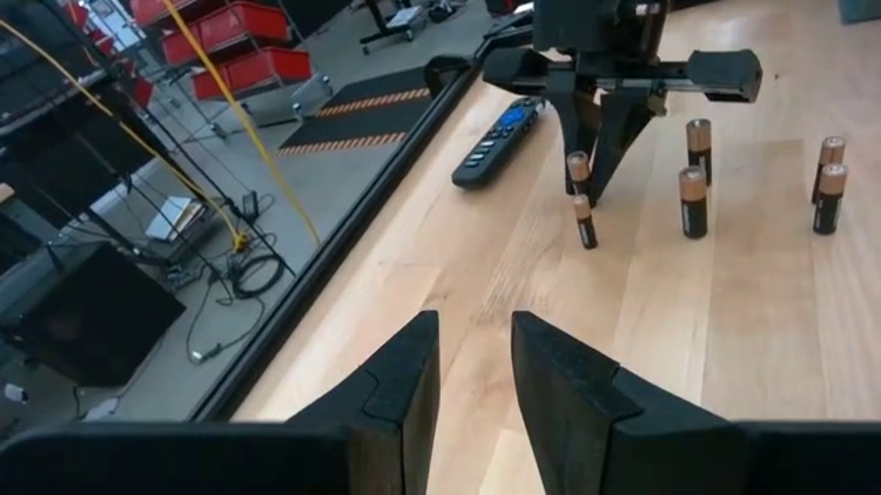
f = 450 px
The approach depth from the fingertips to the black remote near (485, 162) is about 31.6cm.
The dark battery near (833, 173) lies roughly 23.0cm from the fingertips.
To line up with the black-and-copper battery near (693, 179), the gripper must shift right.
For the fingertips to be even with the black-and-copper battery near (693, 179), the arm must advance 15.8cm.
